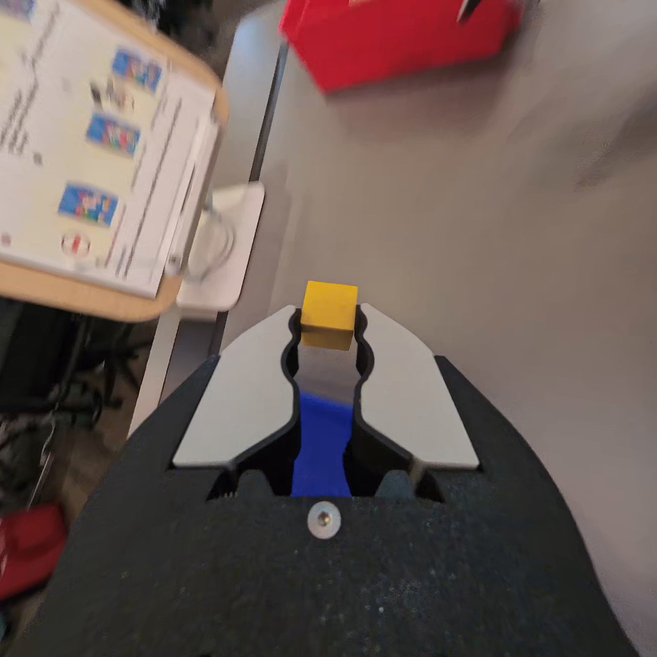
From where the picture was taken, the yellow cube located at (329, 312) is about 126 mm away.
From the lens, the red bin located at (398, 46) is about 356 mm away.
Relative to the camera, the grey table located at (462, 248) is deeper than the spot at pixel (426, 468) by 248 mm.
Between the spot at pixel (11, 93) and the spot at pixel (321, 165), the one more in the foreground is the spot at pixel (11, 93).
